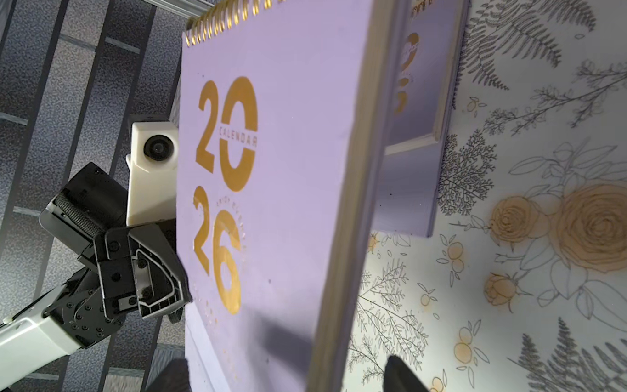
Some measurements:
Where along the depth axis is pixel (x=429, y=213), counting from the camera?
256 mm
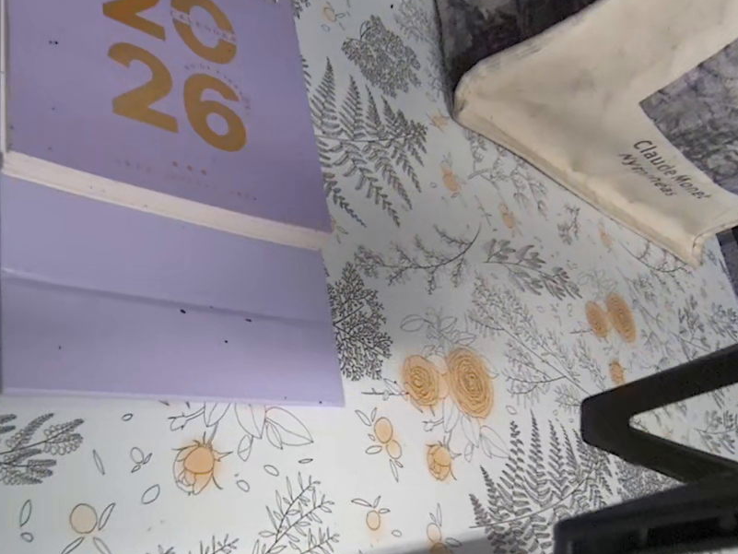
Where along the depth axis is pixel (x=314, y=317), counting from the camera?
291 mm
